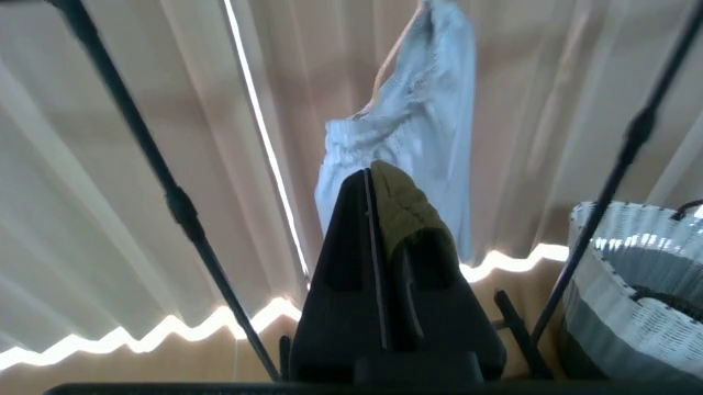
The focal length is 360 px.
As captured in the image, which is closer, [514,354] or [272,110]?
[272,110]

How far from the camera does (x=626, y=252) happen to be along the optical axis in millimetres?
892

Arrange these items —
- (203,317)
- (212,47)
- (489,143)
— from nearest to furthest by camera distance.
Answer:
(212,47) → (489,143) → (203,317)

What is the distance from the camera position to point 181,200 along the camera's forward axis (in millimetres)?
501

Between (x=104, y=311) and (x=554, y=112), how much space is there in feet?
4.420

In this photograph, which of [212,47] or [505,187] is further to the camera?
[505,187]

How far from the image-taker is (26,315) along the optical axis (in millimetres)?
1009

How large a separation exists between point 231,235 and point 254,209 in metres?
0.103

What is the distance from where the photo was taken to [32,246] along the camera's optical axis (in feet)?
2.737

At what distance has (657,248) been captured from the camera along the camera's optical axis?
89.4 centimetres

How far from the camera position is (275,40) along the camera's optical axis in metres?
0.622

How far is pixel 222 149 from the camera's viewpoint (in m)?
0.764

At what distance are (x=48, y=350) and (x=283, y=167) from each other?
1.078m

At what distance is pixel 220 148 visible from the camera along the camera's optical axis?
0.760m

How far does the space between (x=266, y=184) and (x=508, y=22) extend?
60.0 cm

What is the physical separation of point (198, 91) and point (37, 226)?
52.8 cm

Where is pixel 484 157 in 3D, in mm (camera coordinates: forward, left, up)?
(866, -337, 98)

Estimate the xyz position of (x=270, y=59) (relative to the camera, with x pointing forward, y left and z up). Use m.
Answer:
(0.644, 0.137, 0.250)

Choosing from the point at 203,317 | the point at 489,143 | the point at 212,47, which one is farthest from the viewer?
the point at 203,317

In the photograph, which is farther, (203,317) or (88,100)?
(203,317)

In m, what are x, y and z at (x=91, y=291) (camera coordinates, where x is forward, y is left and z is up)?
(0.991, 0.715, -0.263)

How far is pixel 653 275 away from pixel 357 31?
0.980 metres

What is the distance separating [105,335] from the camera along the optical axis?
1.177m
